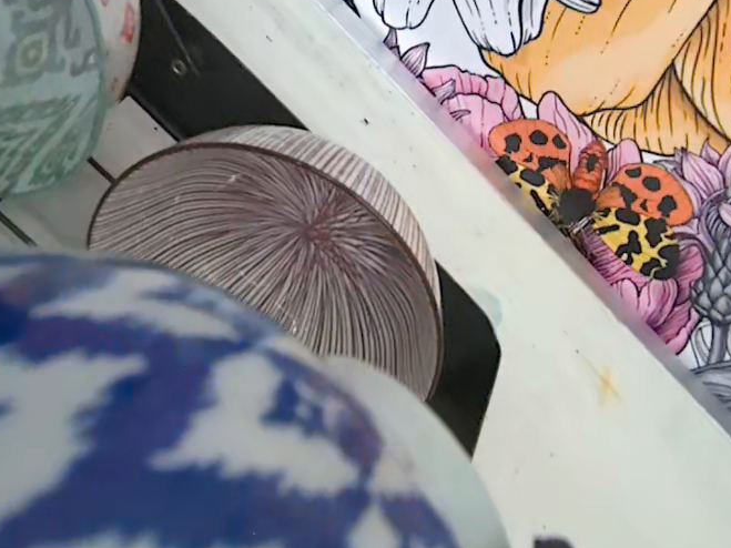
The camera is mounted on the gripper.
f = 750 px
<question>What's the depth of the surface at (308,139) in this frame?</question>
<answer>224 mm</answer>
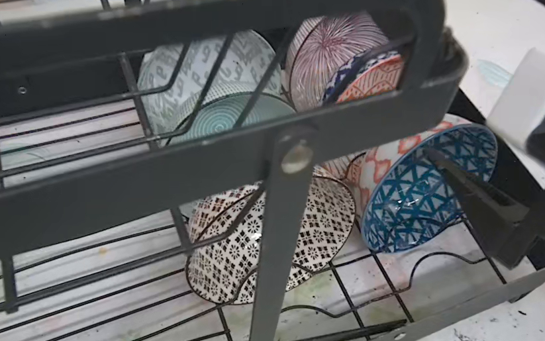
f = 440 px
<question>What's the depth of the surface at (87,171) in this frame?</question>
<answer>88 mm</answer>
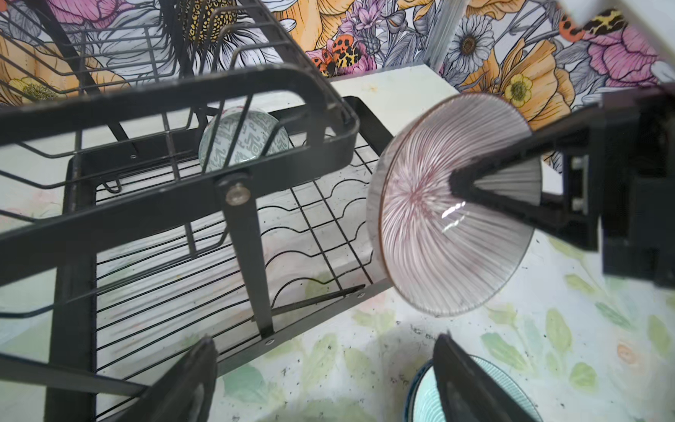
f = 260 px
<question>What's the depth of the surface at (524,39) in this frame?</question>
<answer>546 mm</answer>
